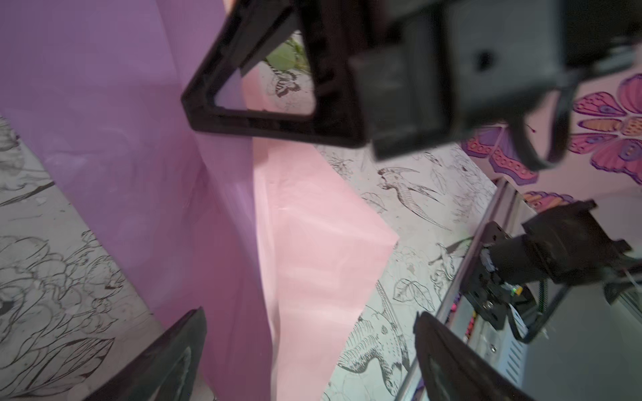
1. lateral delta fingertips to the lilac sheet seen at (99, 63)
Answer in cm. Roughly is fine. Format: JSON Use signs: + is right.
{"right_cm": -25}
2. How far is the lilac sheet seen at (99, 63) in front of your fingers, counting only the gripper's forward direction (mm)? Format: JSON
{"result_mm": 248}
